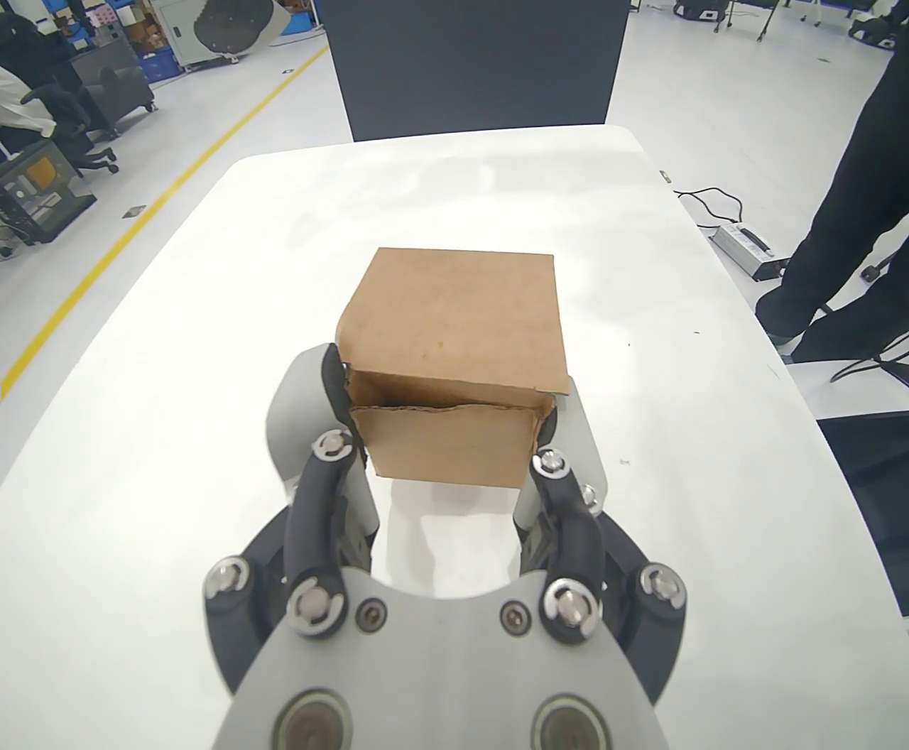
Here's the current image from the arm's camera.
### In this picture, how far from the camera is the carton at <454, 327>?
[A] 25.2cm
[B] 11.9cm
B

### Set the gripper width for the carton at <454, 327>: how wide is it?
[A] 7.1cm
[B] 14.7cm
A

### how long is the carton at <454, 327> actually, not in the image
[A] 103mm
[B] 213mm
A

